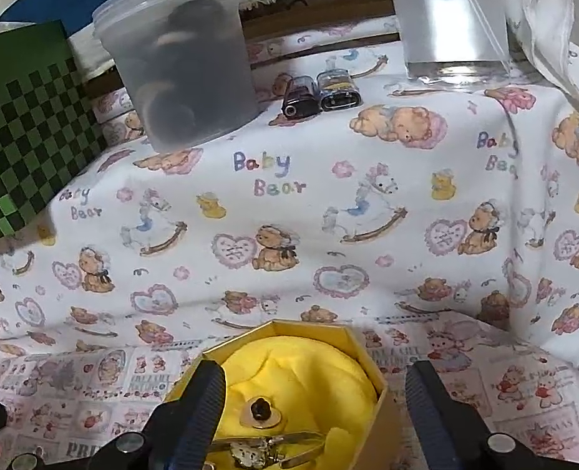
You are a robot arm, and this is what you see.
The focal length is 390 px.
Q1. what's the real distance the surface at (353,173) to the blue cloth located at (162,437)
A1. No blue cloth in view

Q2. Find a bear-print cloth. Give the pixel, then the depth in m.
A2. (379,198), 0.204 m

